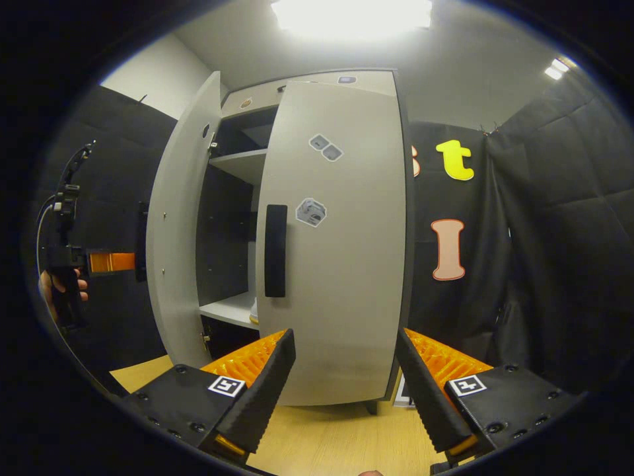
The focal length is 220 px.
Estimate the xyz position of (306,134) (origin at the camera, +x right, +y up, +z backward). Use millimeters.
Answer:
(-24, 207, -333)

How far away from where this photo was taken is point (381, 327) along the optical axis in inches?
12.73

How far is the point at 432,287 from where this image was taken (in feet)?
2.832

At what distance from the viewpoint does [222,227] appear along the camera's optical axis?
0.604m

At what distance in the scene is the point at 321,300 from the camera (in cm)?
32.4

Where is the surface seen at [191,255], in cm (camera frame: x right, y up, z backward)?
(-32.0, -4.7, -46.8)

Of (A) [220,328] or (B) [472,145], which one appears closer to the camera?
(A) [220,328]

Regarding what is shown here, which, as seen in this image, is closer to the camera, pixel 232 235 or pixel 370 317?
pixel 370 317

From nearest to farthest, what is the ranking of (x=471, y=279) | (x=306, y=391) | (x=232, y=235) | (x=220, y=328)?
(x=306, y=391)
(x=220, y=328)
(x=232, y=235)
(x=471, y=279)

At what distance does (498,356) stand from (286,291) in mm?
1115

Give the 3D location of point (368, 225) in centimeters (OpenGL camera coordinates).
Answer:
(8.3, 2.3, -33.1)

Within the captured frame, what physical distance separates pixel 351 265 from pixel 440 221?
76.0cm

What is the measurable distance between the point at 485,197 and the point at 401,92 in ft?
2.657

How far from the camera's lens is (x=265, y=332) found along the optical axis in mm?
315

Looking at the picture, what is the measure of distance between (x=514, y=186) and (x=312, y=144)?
0.950 m

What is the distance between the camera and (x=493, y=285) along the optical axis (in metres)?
0.748

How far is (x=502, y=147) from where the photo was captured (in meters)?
0.661

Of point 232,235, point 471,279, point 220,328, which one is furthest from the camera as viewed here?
point 471,279

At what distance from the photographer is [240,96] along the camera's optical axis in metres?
0.488

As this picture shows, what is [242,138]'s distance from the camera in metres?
0.619

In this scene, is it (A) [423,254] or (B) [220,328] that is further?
(A) [423,254]

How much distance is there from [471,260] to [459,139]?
75.6cm

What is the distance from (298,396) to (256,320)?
0.713 feet
